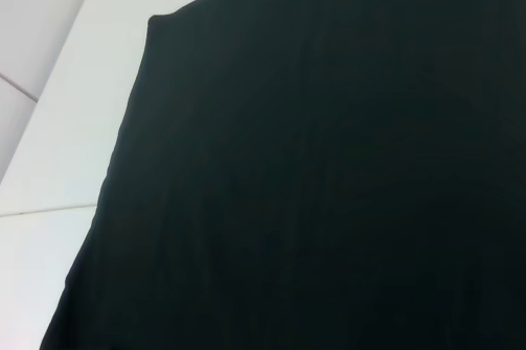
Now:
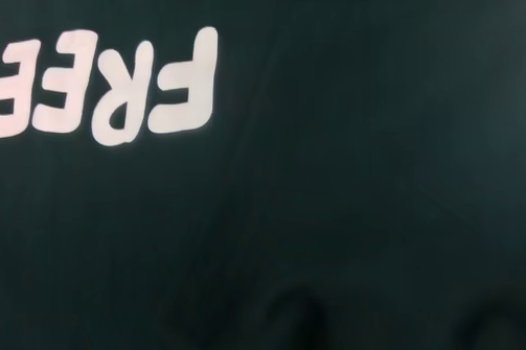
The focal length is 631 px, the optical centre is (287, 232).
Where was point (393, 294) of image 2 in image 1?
out of view
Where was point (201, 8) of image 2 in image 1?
out of view
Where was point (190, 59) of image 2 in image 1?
out of view
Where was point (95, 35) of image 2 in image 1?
out of view
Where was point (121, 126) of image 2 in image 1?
out of view
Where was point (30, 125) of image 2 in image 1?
out of view
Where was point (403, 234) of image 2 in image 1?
out of view
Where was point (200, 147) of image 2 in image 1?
out of view
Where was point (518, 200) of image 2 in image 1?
out of view
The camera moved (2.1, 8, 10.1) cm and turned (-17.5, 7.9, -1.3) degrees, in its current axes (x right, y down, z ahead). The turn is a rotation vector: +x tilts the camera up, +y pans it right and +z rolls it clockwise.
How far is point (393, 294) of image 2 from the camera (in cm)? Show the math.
Match in image 1: out of view, so can't triangulate
Depth by eye ≈ 21.8 cm
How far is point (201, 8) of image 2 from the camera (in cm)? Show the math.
Match in image 1: out of view, so can't triangulate
Depth by eye ≈ 28.8 cm
